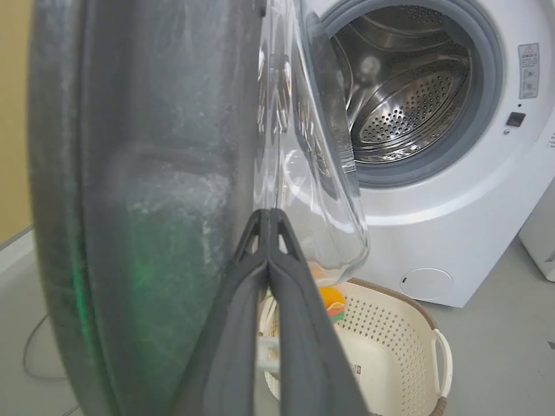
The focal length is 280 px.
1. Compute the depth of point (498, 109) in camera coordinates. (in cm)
Around 44.5 cm
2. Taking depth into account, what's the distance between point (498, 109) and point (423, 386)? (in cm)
Around 47.0 cm
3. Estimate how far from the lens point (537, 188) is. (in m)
Around 0.480 m
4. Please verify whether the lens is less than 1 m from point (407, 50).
Yes
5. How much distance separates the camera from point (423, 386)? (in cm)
Around 46.6 cm
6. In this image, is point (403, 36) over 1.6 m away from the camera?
No
